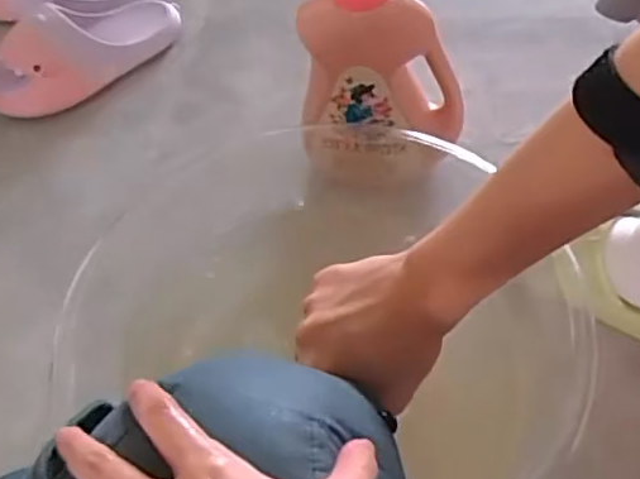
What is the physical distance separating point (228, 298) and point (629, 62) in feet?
1.26

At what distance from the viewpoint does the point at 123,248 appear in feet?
1.98

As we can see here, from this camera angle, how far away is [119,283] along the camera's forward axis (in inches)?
23.47

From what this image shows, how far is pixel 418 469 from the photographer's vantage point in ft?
1.74

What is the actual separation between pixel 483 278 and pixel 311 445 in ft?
0.38

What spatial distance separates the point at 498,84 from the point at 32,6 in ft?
1.84

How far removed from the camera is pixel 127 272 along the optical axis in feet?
1.95

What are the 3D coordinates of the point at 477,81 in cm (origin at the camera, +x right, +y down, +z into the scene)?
(17.1, -17.1, 79.6)

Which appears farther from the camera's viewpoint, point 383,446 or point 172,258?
point 172,258

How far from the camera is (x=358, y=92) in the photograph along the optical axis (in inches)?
24.43

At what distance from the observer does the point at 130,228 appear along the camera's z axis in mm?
614

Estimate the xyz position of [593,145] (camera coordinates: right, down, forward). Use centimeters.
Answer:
(10.4, -3.6, 27.7)

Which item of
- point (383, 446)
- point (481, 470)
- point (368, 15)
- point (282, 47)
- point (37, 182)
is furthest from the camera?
point (282, 47)

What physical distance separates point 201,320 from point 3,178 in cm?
33.0

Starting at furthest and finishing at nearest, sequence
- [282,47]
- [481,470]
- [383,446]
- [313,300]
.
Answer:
[282,47] > [481,470] > [313,300] > [383,446]

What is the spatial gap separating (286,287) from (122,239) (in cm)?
14.0

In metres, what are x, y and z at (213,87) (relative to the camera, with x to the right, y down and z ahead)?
(-0.117, -0.166, 0.819)

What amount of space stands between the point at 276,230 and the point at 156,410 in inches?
13.41

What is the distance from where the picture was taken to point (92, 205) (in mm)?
739

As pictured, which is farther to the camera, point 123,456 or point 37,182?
point 37,182

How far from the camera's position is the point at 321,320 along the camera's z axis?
388 mm

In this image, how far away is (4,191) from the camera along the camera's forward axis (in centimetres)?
76.5

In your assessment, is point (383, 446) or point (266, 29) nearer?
point (383, 446)
